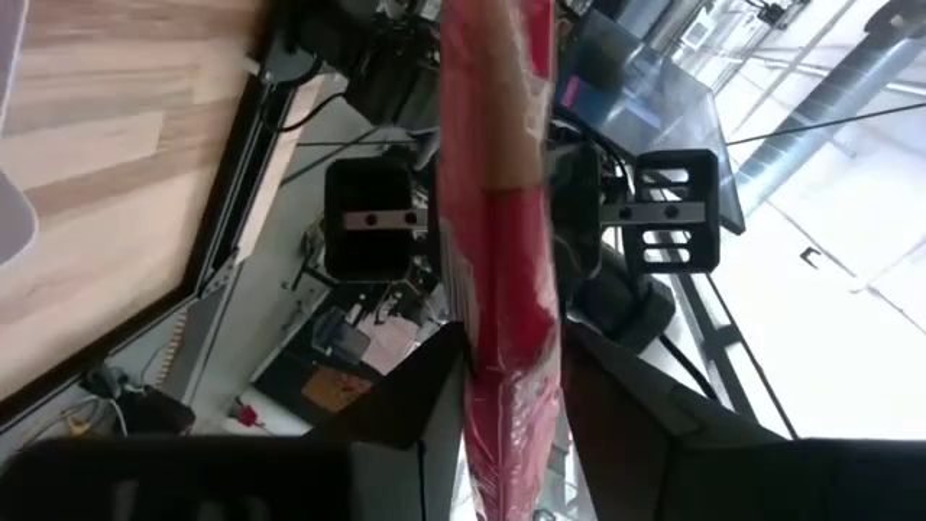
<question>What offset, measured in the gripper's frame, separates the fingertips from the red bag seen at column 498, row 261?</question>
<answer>Go 0.5 centimetres to the left, 2.4 centimetres up and 0.8 centimetres back.</answer>
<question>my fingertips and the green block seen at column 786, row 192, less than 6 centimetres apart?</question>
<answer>There isn't a green block in this view.</answer>
